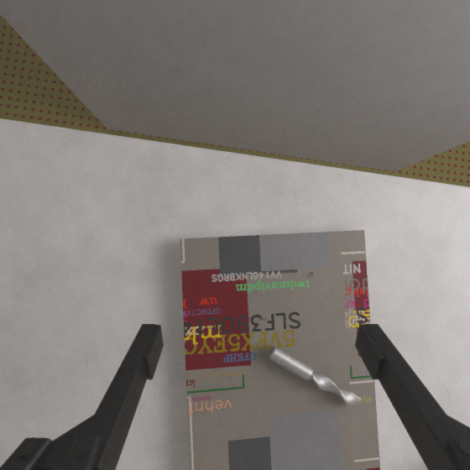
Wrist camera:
> In gripper terms, how much left/right and up/down until the tool tip points at the drill bit, in millimeters?
Translate 47 mm right and 93 mm down.
> Q: fingertip offset to point (240, 360) in gripper frame, in millimeters?
7 mm left, 89 mm down and 65 mm forward, gripper frame.
> Describe the move, relative to the hand, that would put the fingertips at point (18, 388). In millimeters, please.
185 mm left, 109 mm down and 55 mm forward to get there.
> Along the approach vector, what's the offset from the TCP to the drill bit, in millimeters?
57 mm in the pointing direction.
> Figure out the distance from the fingertips to the book. In millimeters, please.
It's 107 mm.
> Determine if point (75, 289) is positioned left of the end effector.
yes
> How much further along its pointing direction must the tool tip go to reach the level of point (75, 289), in millimeters?
About 91 mm along the axis.
